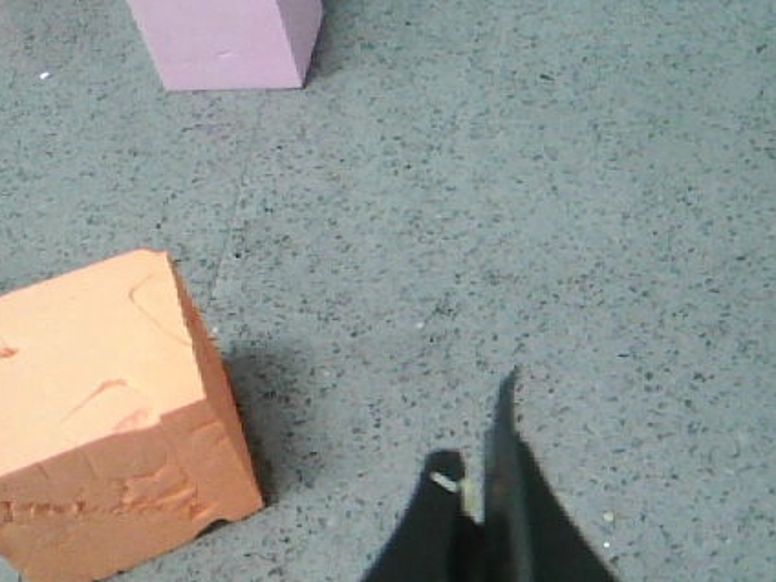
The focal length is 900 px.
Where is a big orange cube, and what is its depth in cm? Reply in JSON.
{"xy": [90, 447], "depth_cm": 21.7}
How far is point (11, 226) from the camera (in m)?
0.356
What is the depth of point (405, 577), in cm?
8.3
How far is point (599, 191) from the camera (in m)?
0.343
